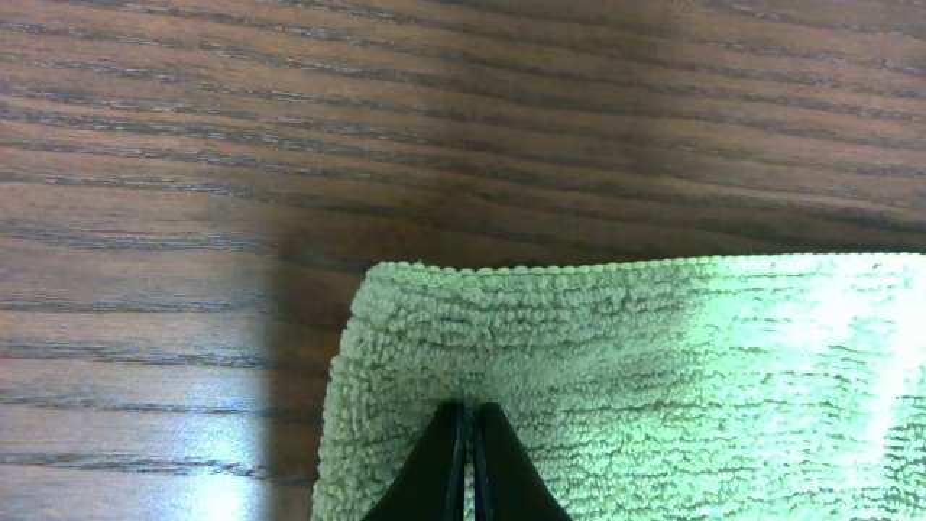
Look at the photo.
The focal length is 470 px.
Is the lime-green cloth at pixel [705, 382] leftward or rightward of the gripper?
right
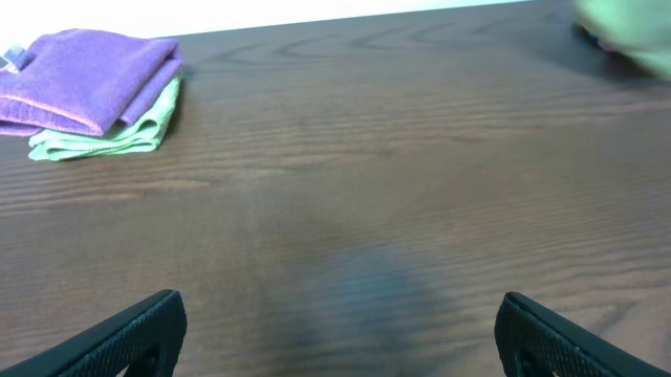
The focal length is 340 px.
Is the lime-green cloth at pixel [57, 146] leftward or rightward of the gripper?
left
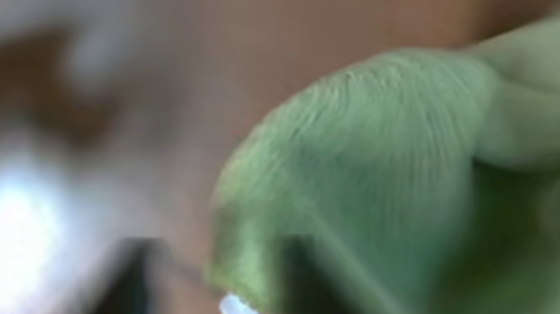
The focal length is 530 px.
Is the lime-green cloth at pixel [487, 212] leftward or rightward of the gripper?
right
